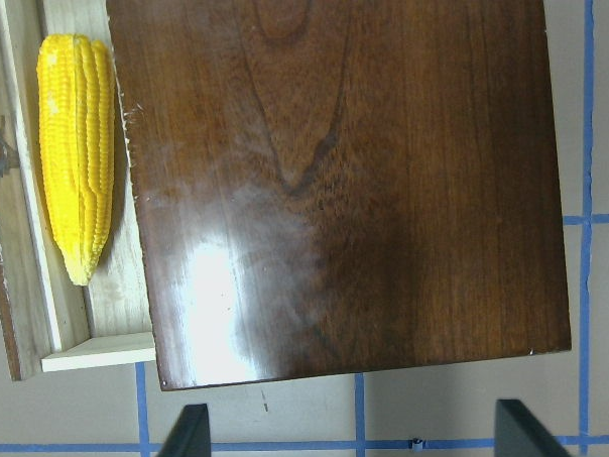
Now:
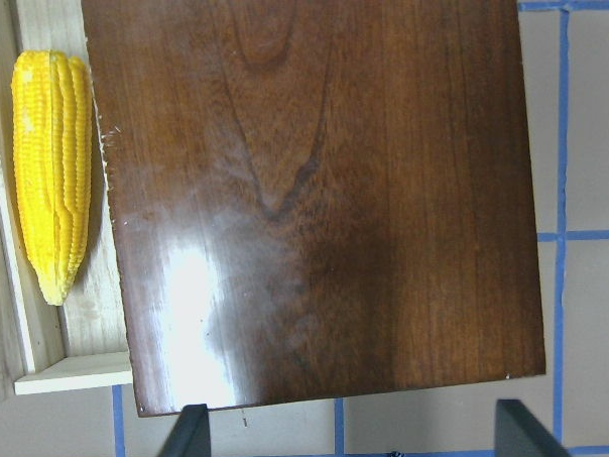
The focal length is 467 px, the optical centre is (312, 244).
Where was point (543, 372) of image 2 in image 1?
[569, 348]
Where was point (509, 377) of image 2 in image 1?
[533, 353]
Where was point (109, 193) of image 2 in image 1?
[131, 169]
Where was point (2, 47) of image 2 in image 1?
[27, 32]
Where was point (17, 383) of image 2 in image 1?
[44, 360]
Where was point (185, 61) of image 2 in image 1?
[204, 37]
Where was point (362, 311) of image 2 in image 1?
[382, 285]
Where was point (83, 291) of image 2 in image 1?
[107, 272]
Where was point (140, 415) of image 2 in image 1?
[163, 389]
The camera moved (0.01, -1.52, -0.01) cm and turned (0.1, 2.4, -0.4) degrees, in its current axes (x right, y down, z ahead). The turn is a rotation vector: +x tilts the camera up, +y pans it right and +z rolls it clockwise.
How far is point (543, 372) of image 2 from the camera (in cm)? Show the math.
Match in image 1: (569, 348)
Lens distortion: small
Corrected for the turn = (569, 348) rotated by (-0.1, -2.4, 0.4) degrees = (543, 348)
Parallax in y = 348 - 372 = -24 px
Pixels from centre = 348 - 244 = 104 px
Depth = (focal length * move down - pixels from centre * move ahead) / parallax = (467 * (-1.52) - 104 * (-0.01)) / (-24) = (-709.84 - (-1.04)) / (-24) = -708.8 / (-24) = 29.5 cm
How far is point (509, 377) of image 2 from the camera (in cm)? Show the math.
Match in image 1: (533, 353)
Lens distortion: small
Corrected for the turn = (533, 353) rotated by (-0.1, -2.4, 0.4) degrees = (509, 353)
Parallax in y = 353 - 377 = -24 px
Pixels from centre = 353 - 244 = 109 px
Depth = (focal length * move down - pixels from centre * move ahead) / parallax = (467 * (-1.52) - 109 * (-0.01)) / (-24) = (-709.84 - (-1.09)) / (-24) = -708.75 / (-24) = 29.5 cm
